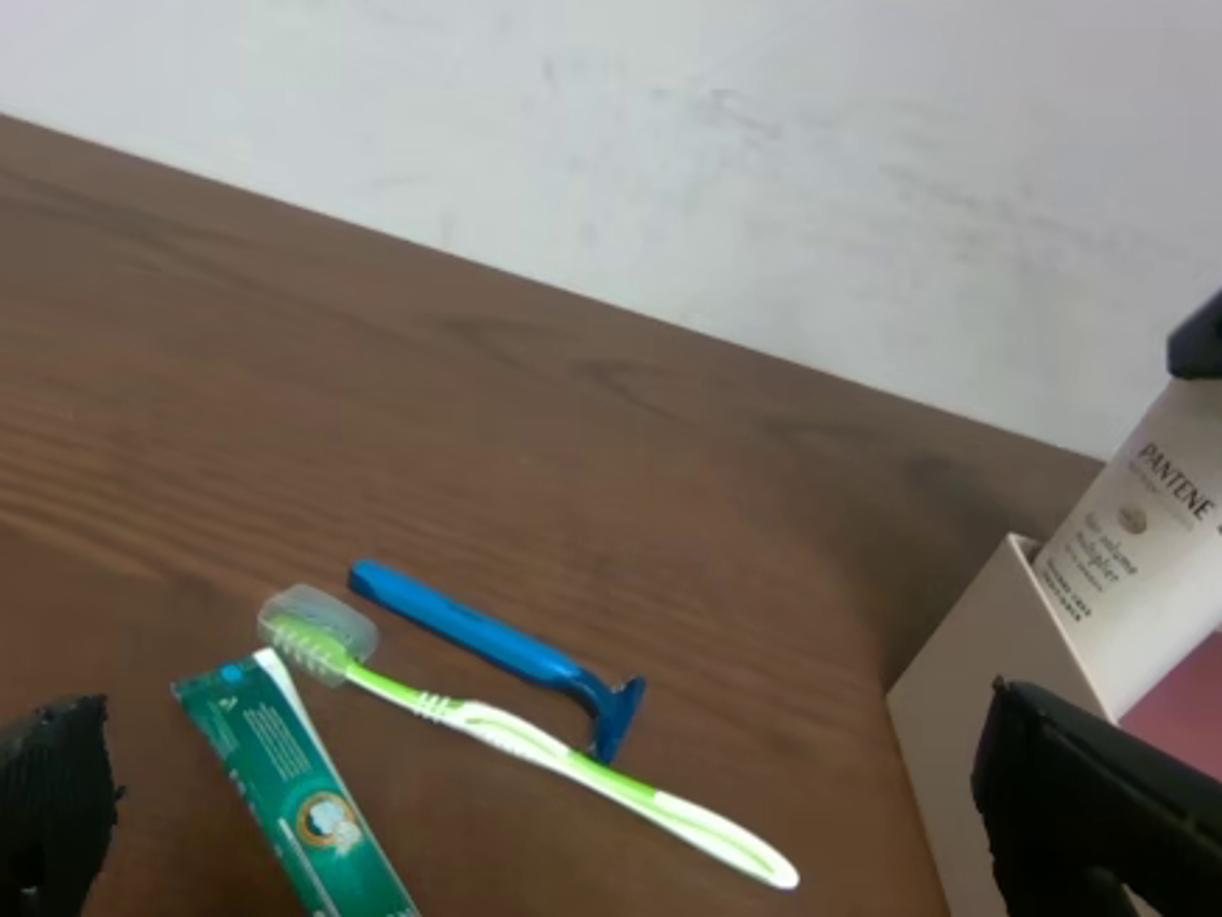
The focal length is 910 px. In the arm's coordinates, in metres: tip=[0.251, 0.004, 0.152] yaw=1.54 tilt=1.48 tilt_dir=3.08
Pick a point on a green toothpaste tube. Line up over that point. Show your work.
Green toothpaste tube: pixel (244, 705)
Going straight down, the gripper lands: below the image
Offset right in the image ≈ -0.037 m
Offset up in the image ≈ 0.119 m
Image right, in the arm's axes = (cos(yaw), sin(yaw)) = (cos(1.54), sin(1.54)) = (0.031, 1.000)
Image up, in the arm's axes = (-sin(yaw), cos(yaw)) = (-1.000, 0.031)
Move = offset right × image right + offset up × image up = -0.037 × (0.031, 1.000) + 0.119 × (-1.000, 0.031) = (-0.120, -0.033) m
Target = tip + move = (0.251, 0.004) + (-0.120, -0.033) = (0.131, -0.029) m
Length of the move = √((-0.120)² + (-0.033)²) = 0.124 m
Lined up already (within 0.02 m)? 0.124 ≥ 0.02, so no
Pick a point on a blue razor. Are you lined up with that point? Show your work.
Blue razor: pixel (387, 585)
Going straight down, the gripper lands: below the image
Offset right in the image ≈ -0.003 m
Offset up in the image ≈ 0.182 m
Image right, in the arm's axes = (cos(yaw), sin(yaw)) = (cos(1.54), sin(1.54)) = (0.031, 1.000)
Image up, in the arm's axes = (-sin(yaw), cos(yaw)) = (-1.000, 0.031)
Move = offset right × image right + offset up × image up = -0.003 × (0.031, 1.000) + 0.182 × (-1.000, 0.031) = (-0.182, 0.003) m
Target = tip + move = (0.251, 0.004) + (-0.182, 0.003) = (0.069, 0.007) m
Length of the move = √((-0.182)² + 0.003²) = 0.182 m
Lined up (within 0.02 m)? 0.182 ≥ 0.02, so no
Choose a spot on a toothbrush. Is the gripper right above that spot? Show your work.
Toothbrush: pixel (306, 641)
Going straight down, the gripper lands: below the image
Offset right in the image ≈ -0.025 m
Offset up in the image ≈ 0.147 m
Image right, in the arm's axes = (cos(yaw), sin(yaw)) = (cos(1.54), sin(1.54)) = (0.031, 1.000)
Image up, in the arm's axes = (-sin(yaw), cos(yaw)) = (-1.000, 0.031)
Move = offset right × image right + offset up × image up = -0.025 × (0.031, 1.000) + 0.147 × (-1.000, 0.031) = (-0.148, -0.020) m
Target = tip + move = (0.251, 0.004) + (-0.148, -0.020) = (0.103, -0.016) m
Length of the move = √((-0.148)² + (-0.020)²) = 0.149 m
Lined up (within 0.02 m)? 0.149 ≥ 0.02, so no
